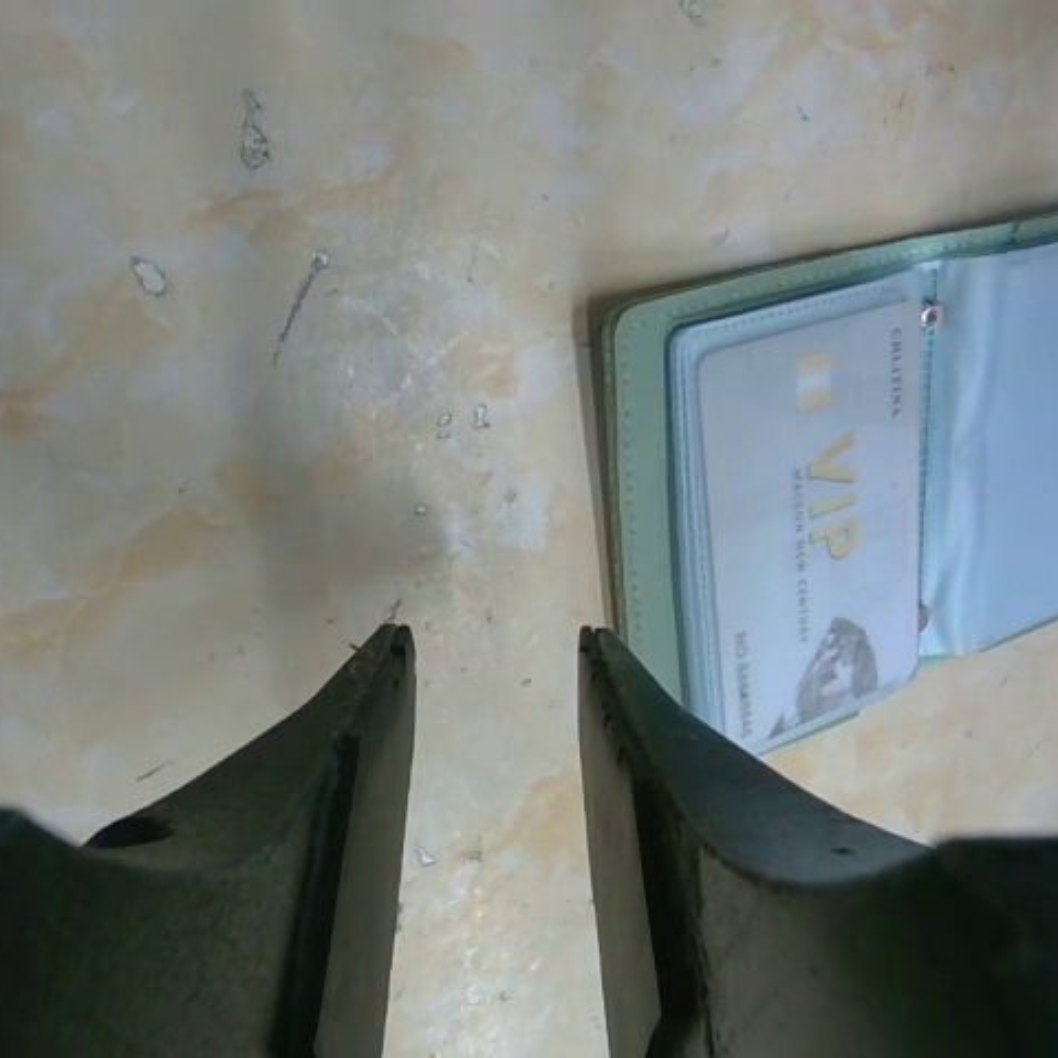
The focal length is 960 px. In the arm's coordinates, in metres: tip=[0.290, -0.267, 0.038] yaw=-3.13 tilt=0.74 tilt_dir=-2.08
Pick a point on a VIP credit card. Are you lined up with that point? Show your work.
VIP credit card: at (805, 391)
Spot straight below the gripper: (433, 602)
Error right in the image ≈ 0.072 m
Error up in the image ≈ 0.036 m
Image right, in the arm's axes = (cos(yaw), sin(yaw)) = (cos(-3.13), sin(-3.13)) = (-1.000, -0.012)
Image up, in the arm's axes = (-sin(yaw), cos(yaw)) = (0.012, -1.000)
Move = error right × image right + error up × image up = 0.072 × (-1.000, -0.012) + 0.036 × (0.012, -1.000) = (-0.072, -0.037) m
Target = tip + move = (0.290, -0.267) + (-0.072, -0.037) = (0.218, -0.304) m
Length of the move = √((-0.072)² + (-0.037)²) = 0.081 m
Lined up (within 0.02 m)? 0.081 ≥ 0.02, so no
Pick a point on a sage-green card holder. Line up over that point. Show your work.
Sage-green card holder: at (889, 406)
Spot straight below the gripper: (433, 602)
Error right in the image ≈ 0.096 m
Error up in the image ≈ 0.032 m
Image right, in the arm's axes = (cos(yaw), sin(yaw)) = (cos(-3.13), sin(-3.13)) = (-1.000, -0.012)
Image up, in the arm's axes = (-sin(yaw), cos(yaw)) = (0.012, -1.000)
Move = error right × image right + error up × image up = 0.096 × (-1.000, -0.012) + 0.032 × (0.012, -1.000) = (-0.096, -0.033) m
Target = tip + move = (0.290, -0.267) + (-0.096, -0.033) = (0.194, -0.300) m
Length of the move = √((-0.096)² + (-0.033)²) = 0.102 m
Lined up before moving (within 0.02 m)? 0.102 ≥ 0.02, so no
